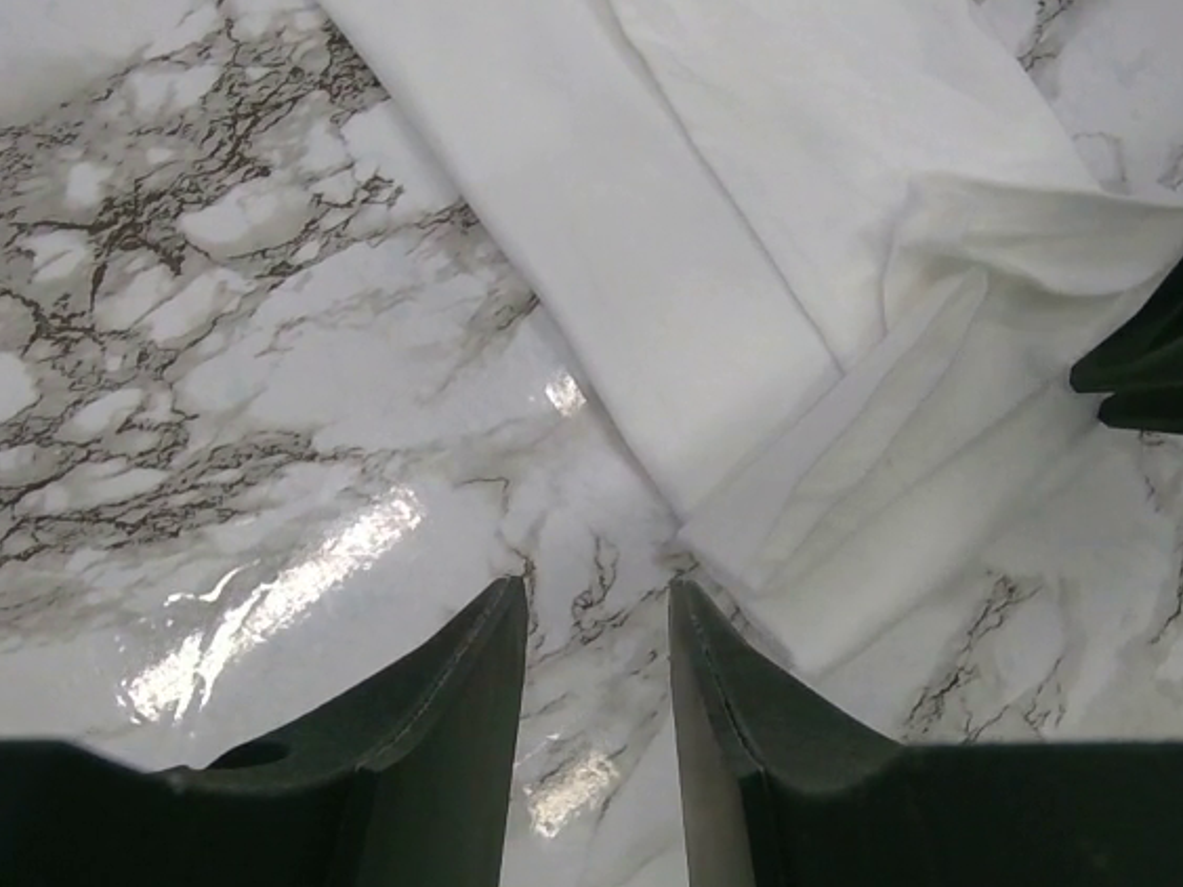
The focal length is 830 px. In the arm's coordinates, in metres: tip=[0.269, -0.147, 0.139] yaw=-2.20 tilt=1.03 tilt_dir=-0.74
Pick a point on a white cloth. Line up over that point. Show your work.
White cloth: pixel (931, 221)
Going straight down, the gripper lands at: (539, 605)
Offset right in the picture: about 0.136 m
Offset up in the picture: about 0.135 m
Picture right, in the arm's axes = (cos(yaw), sin(yaw)) = (cos(-2.20), sin(-2.20)) = (-0.589, -0.808)
Picture up, in the arm's axes = (-sin(yaw), cos(yaw)) = (0.808, -0.589)
Move = offset right * picture right + offset up * picture up = 0.136 * (-0.589, -0.808) + 0.135 * (0.808, -0.589) = (0.029, -0.189) m
New position = tip + move = (0.269, -0.147) + (0.029, -0.189) = (0.298, -0.336) m
Distance to move = sqrt(0.029^2 + (-0.189)^2) = 0.191 m
Lined up before moving (within 0.02 m)? 0.191 >= 0.02, so no
